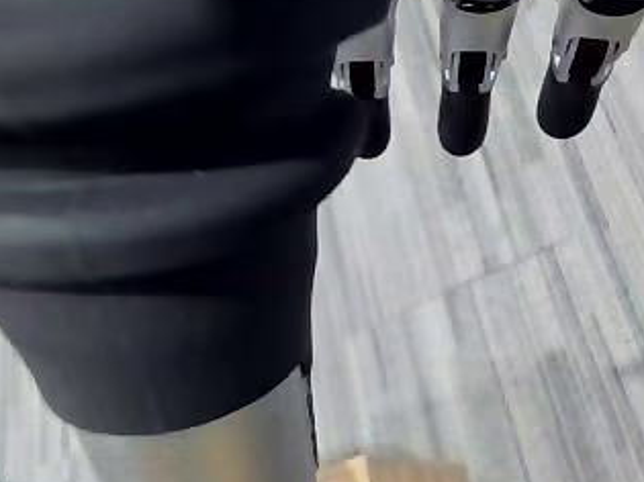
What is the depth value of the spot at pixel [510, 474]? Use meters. 0.605 m
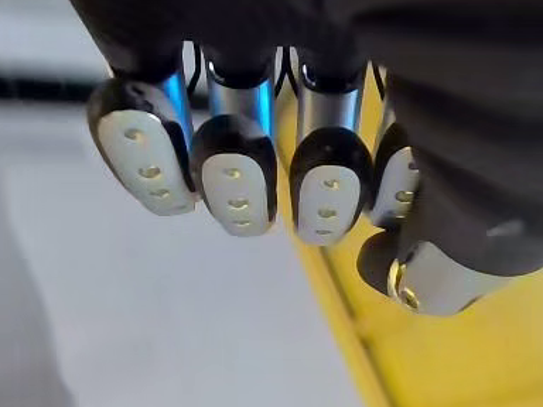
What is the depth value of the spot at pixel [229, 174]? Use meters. 0.116 m
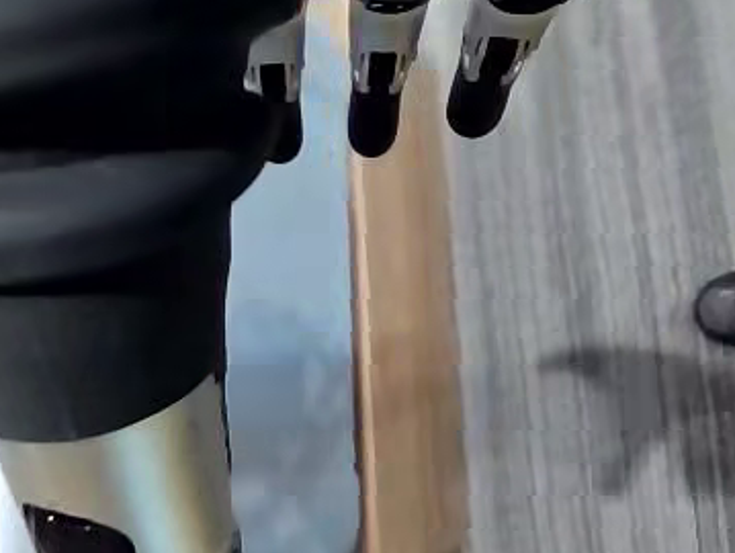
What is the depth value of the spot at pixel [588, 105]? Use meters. 0.638 m
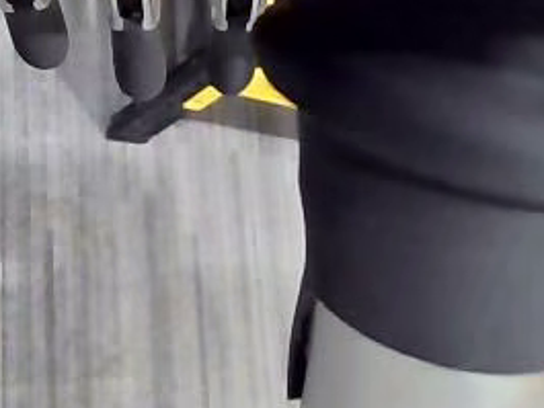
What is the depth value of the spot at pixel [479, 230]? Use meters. 0.061 m
